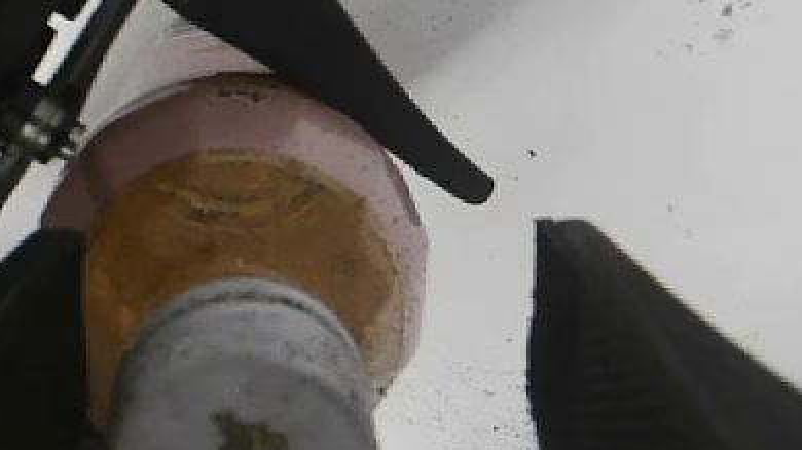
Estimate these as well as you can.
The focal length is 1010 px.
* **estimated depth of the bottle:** 13.1cm
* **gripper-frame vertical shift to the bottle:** 0.2cm up
